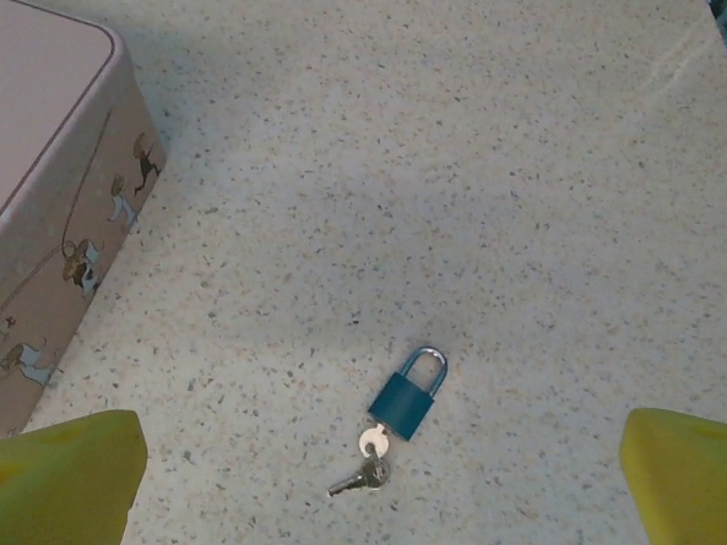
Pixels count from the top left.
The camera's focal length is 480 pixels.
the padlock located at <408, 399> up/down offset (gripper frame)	3.8 inches down
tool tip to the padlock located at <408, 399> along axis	4.4 inches
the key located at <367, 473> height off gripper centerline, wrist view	4.8 inches down
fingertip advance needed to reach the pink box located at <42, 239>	4.1 inches
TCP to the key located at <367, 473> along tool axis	3.5 inches
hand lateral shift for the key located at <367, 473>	0.2 inches left
